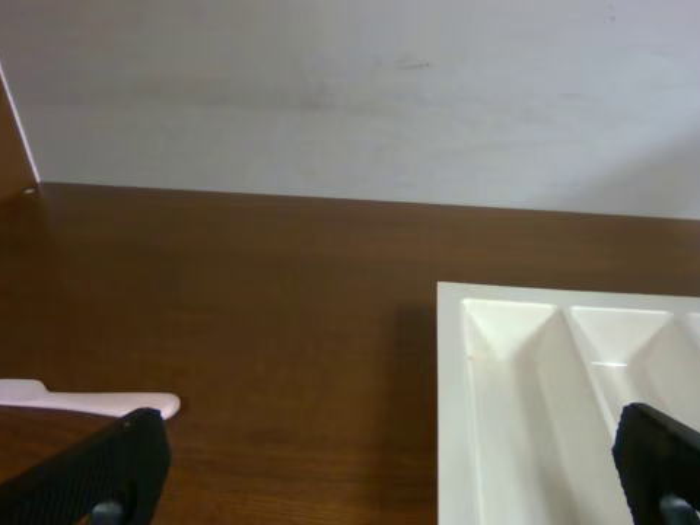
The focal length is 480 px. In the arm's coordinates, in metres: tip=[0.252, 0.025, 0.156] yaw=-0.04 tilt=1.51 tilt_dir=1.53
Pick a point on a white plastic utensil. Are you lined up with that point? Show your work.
White plastic utensil: pixel (12, 393)
Spot straight below the gripper: below the image
Offset right in the image ≈ -0.257 m
Offset up in the image ≈ 0.166 m
Image right, in the arm's axes = (cos(yaw), sin(yaw)) = (cos(-0.04), sin(-0.04)) = (0.999, -0.040)
Image up, in the arm's axes = (-sin(yaw), cos(yaw)) = (0.040, 0.999)
Move = offset right · image right + offset up · image up = -0.257 · (0.999, -0.040) + 0.166 · (0.040, 0.999) = (-0.250, 0.176) m
Goal = tip + move = (0.252, 0.025) + (-0.250, 0.176) = (0.002, 0.201) m
Length of the move = √((-0.250)² + 0.176²) = 0.306 m
Lined up (within 0.02 m)? 0.306 ≥ 0.02, so no
